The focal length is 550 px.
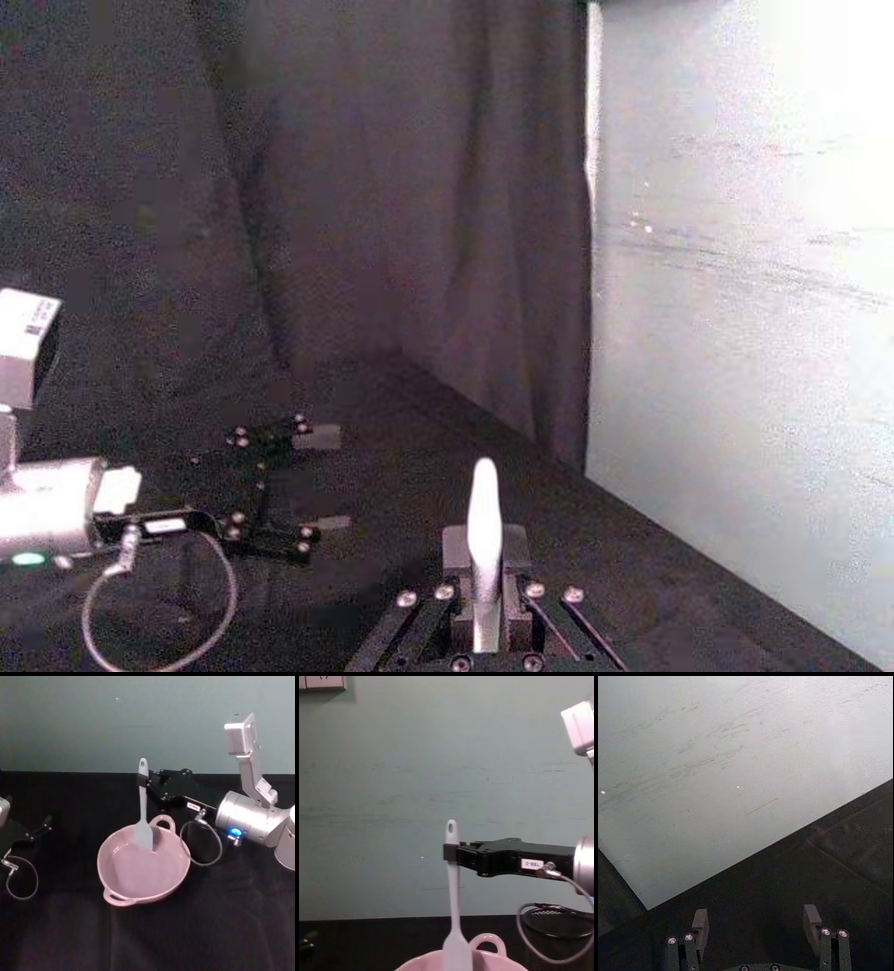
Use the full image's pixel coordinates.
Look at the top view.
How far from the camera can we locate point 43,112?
1.984 ft

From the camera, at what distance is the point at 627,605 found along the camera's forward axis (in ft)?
1.278

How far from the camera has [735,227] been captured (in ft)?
2.163

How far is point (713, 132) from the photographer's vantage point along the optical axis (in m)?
0.652

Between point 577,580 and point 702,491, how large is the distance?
46.5cm

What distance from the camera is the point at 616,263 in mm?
828

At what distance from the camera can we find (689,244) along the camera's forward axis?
71.8 cm

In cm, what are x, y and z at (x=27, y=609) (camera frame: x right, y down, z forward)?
(-31.8, 20.7, 41.6)

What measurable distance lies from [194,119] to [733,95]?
2.087ft

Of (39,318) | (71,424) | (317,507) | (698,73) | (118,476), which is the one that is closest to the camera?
(39,318)

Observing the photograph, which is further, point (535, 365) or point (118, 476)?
point (535, 365)

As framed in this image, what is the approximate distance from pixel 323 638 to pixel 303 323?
0.517 meters

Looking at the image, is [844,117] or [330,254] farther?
[330,254]

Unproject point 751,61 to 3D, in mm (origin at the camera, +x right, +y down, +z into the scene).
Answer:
(335, -303, 598)

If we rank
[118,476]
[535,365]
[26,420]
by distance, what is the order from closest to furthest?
[26,420]
[118,476]
[535,365]

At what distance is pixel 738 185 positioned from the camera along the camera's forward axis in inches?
25.35

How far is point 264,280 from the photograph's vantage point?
30.57 inches

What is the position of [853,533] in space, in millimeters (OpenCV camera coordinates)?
(468, 226, 626)

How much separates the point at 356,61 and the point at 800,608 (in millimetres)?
913

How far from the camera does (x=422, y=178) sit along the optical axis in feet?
2.618

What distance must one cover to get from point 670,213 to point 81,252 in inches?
29.47

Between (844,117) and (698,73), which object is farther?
(698,73)

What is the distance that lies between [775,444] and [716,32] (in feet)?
1.620
